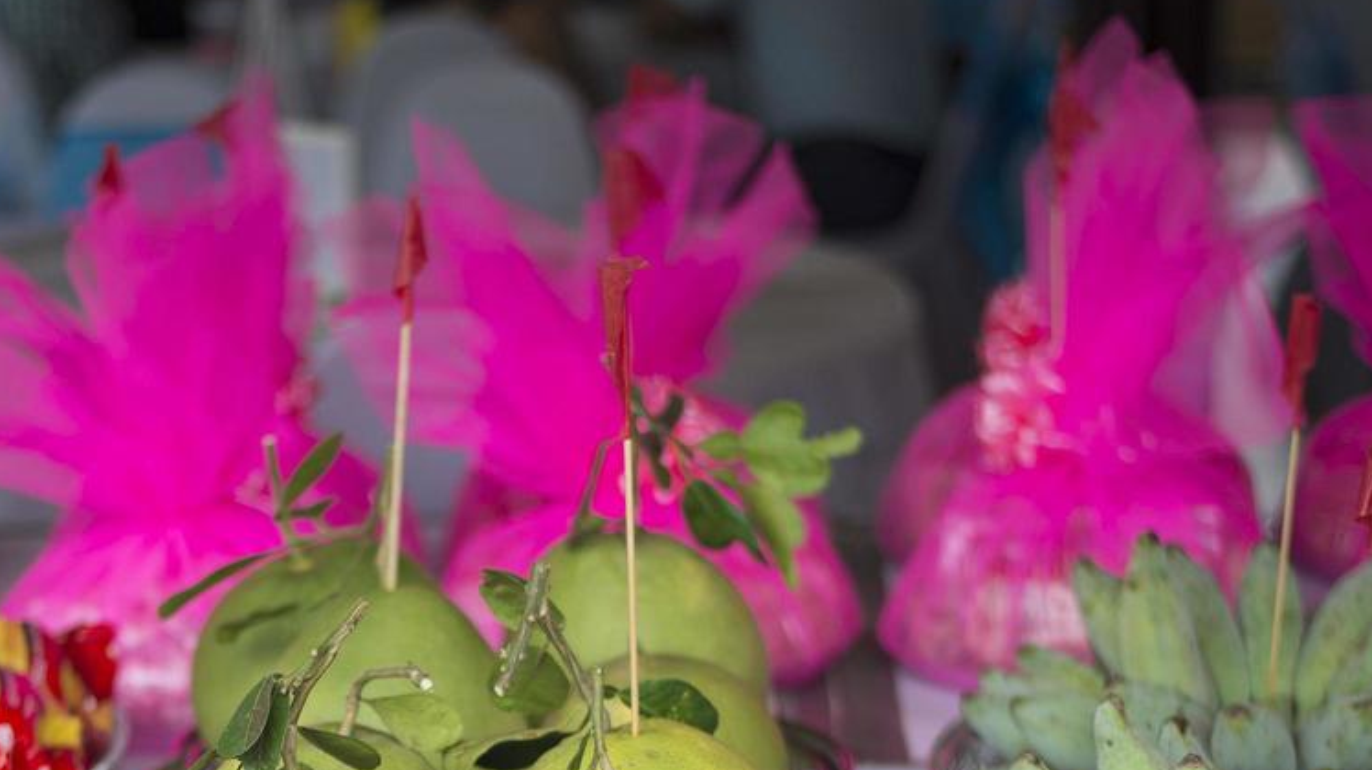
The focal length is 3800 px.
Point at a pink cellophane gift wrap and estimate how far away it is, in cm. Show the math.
Location: (1090, 389)
Edge pixels: (971, 682), (1193, 107)
Apparent span = √((1193 - 971)² + (682 - 107)²) = 616 px
Physical span ≈ 33.7 cm
Distance from the camera = focal length × physical span / apparent span = 3800 × 33.7 / 616 = 207.9 cm
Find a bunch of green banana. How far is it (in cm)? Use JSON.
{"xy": [1240, 679], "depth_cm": 180.2}
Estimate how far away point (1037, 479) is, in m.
2.086
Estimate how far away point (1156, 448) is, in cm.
207.3
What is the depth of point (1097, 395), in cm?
205.5
